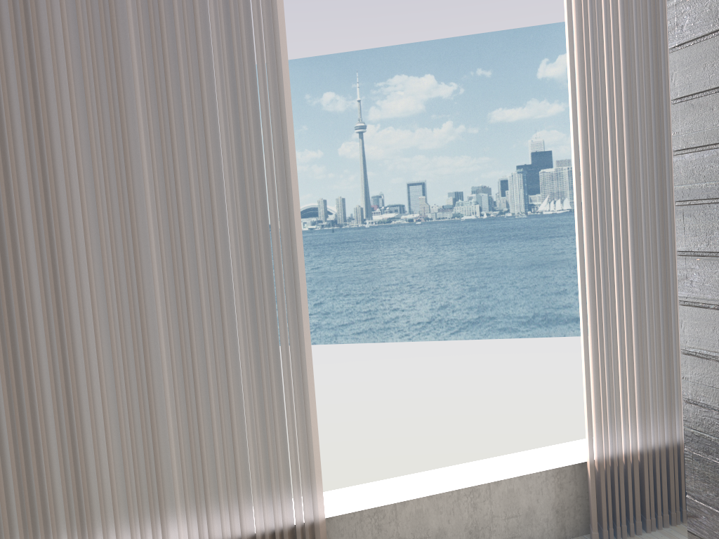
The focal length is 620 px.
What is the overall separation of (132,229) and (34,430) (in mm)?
564

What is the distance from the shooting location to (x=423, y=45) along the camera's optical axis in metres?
30.1

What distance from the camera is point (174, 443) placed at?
1.67 m

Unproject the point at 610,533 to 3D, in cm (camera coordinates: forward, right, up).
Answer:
(212, 86, -90)

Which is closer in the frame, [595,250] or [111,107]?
[111,107]

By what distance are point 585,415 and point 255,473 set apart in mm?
1118

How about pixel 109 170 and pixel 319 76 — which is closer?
pixel 109 170

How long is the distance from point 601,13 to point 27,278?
74.0 inches

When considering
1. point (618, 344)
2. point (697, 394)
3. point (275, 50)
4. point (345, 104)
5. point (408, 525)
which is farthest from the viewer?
point (345, 104)

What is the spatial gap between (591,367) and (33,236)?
5.75 feet

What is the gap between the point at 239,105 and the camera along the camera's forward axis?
5.53 feet

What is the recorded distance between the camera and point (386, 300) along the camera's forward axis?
31618 mm

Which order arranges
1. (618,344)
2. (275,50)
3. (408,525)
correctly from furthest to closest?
1. (618,344)
2. (408,525)
3. (275,50)

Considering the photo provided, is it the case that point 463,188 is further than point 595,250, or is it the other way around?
point 463,188

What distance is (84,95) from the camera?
1599 millimetres

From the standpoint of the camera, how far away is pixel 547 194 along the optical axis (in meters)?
29.5

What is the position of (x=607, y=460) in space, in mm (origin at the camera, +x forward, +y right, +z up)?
(2105, 837, -644)

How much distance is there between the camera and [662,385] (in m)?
2.16

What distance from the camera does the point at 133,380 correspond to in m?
1.65

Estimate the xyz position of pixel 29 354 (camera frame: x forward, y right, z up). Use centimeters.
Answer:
(157, -83, -22)

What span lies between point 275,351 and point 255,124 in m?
0.63

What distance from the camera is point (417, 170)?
30714 millimetres

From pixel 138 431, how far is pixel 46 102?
0.88 m
